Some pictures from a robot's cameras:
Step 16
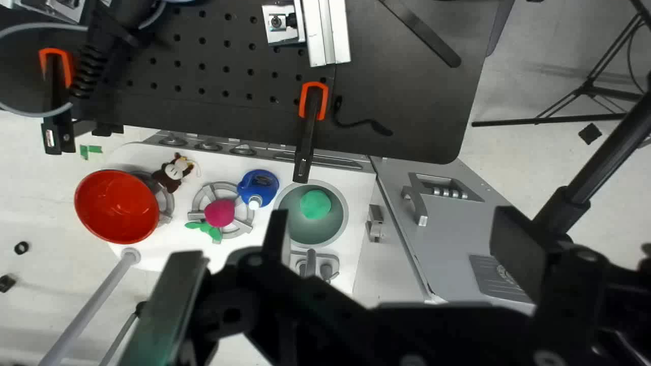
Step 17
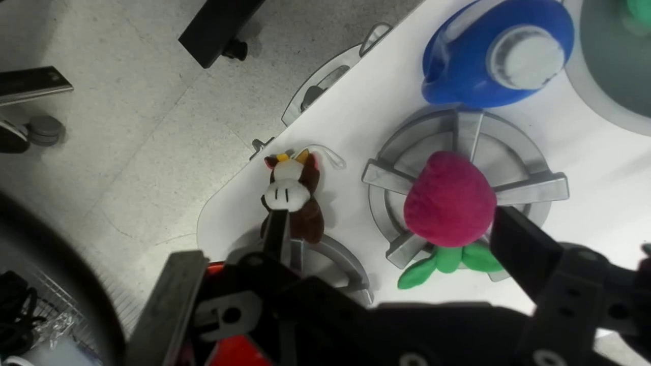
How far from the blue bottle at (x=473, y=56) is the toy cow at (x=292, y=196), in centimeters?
approx. 16.9 centimeters
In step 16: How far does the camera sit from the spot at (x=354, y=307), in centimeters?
approx. 8.7 centimeters
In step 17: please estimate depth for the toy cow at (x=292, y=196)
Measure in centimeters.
approx. 29.1 centimeters
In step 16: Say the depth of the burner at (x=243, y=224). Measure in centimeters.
approx. 78.3 centimeters
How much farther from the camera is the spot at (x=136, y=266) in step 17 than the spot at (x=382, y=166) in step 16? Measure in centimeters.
20.7 centimeters
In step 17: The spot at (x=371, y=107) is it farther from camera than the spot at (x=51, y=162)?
no
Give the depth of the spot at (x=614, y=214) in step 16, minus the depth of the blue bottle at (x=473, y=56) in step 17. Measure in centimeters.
126.2 centimeters
